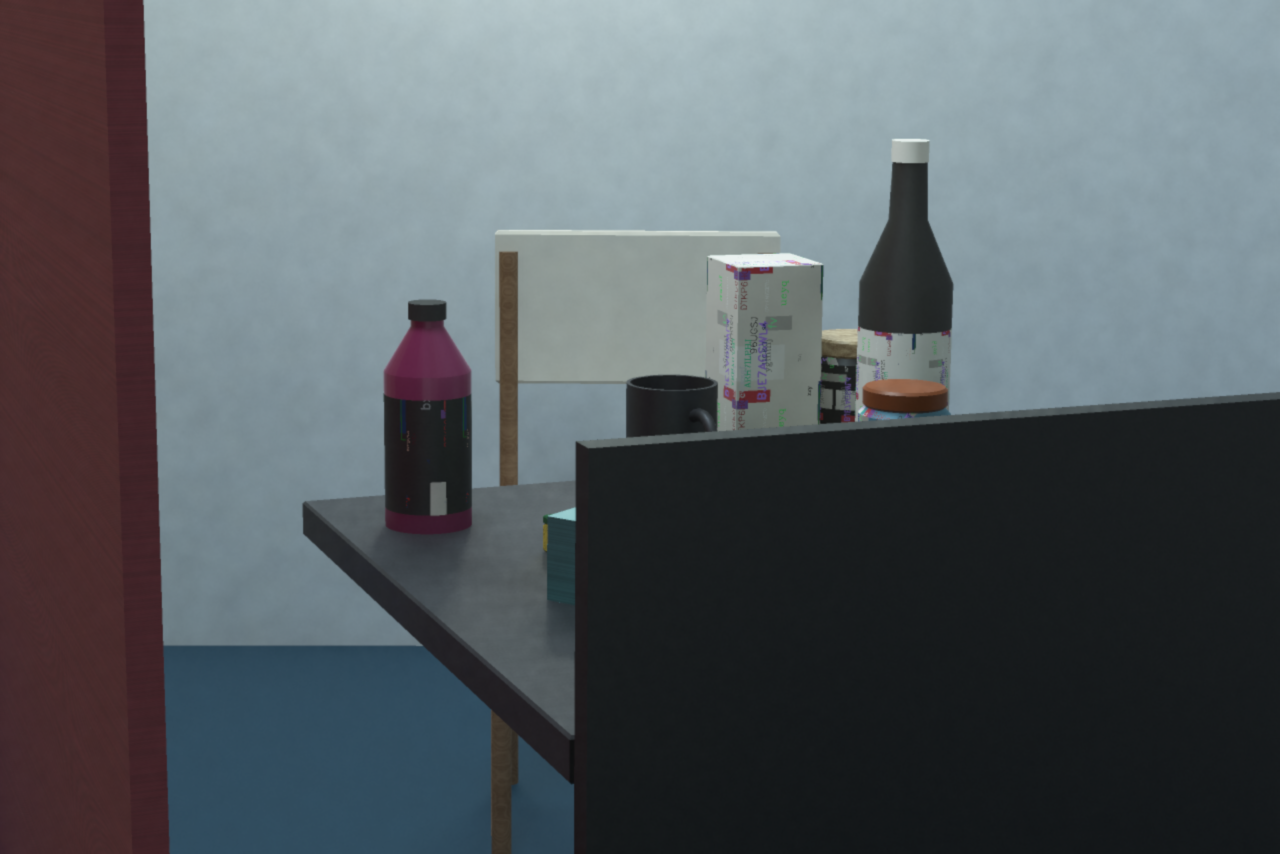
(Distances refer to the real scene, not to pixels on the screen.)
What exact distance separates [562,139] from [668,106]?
19.6 centimetres

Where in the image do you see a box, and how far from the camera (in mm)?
(764,339), 1932 mm

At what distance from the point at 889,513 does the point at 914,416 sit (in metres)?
0.353

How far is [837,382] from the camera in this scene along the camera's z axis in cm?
199.8

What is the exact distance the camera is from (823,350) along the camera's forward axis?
2.004 meters

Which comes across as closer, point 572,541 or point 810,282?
point 572,541

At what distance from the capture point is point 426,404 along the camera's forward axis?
1.819 m

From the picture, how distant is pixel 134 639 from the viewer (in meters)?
1.248

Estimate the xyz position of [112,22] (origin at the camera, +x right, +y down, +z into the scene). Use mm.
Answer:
(-265, -203, 1185)

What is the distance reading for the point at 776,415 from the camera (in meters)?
1.948

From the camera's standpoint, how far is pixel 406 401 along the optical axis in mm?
1821

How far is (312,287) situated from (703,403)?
2.435 metres

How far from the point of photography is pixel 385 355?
166.73 inches

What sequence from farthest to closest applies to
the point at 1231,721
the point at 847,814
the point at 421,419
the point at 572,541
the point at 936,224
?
the point at 936,224
the point at 421,419
the point at 572,541
the point at 1231,721
the point at 847,814

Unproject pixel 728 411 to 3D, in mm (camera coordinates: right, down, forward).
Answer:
(73, -13, 1953)

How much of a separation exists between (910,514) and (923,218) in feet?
1.904

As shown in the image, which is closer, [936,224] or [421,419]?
[421,419]

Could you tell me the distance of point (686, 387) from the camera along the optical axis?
1.925 meters
